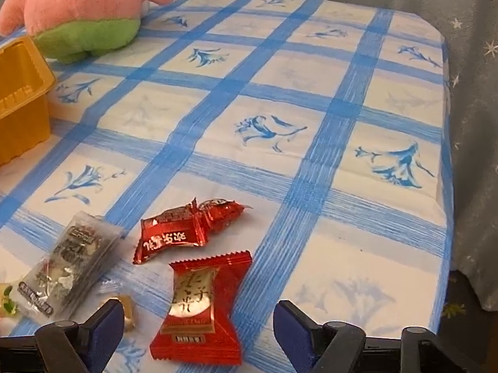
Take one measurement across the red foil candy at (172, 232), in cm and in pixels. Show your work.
Physical size: about 4.9 cm
Opposite edges: (137, 246), (204, 220)
Apparent size = sqrt((204 - 137)^2 + (246 - 220)^2) = 72 px
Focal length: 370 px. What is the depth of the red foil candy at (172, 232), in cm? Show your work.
Depth = focal length * physical size / apparent size = 370 * 4.9 / 72 = 25.2 cm
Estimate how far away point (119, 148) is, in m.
0.324
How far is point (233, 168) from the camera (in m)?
0.283
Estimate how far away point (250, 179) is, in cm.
27.3
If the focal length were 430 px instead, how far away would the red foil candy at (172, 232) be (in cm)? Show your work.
Depth = focal length * physical size / apparent size = 430 * 4.9 / 72 = 29.3 cm
